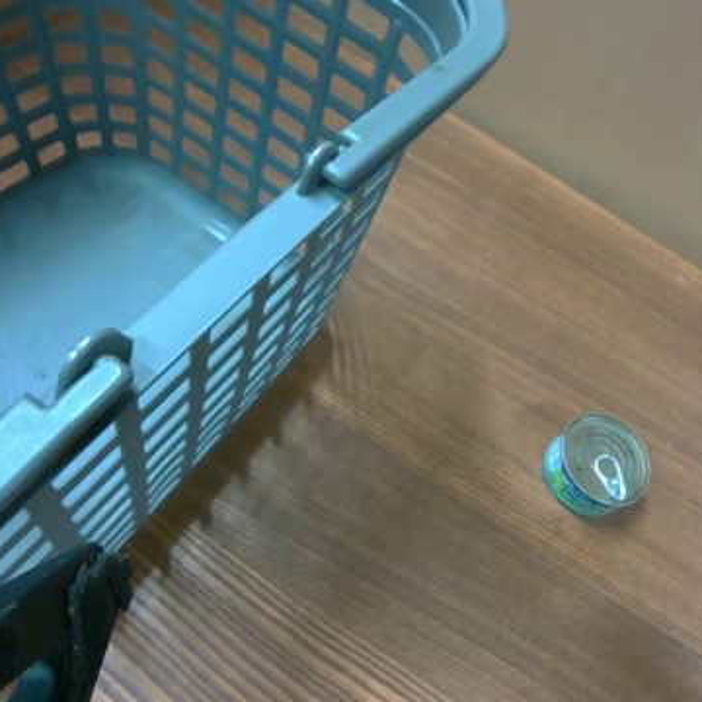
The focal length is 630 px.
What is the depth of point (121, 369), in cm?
15.1
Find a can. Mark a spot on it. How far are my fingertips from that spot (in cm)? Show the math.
Where the fingertips would meet: at (427, 576), depth ~ 9.5 cm
Can: at (595, 455), depth ~ 48.3 cm
Ahead = object depth - fingertip depth = 48.3 - 9.5 = 38.8 cm
Right of the fingertips ~ 12.5 cm
Down from the fingertips ~ 4.5 cm
Total distance = sqrt(ahead**2 + right**2 + down**2) = sqrt(38.8**2 + 12.5**2 + 4.5**2) = 41.0 cm
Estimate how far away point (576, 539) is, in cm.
47.8
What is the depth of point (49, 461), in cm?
14.1
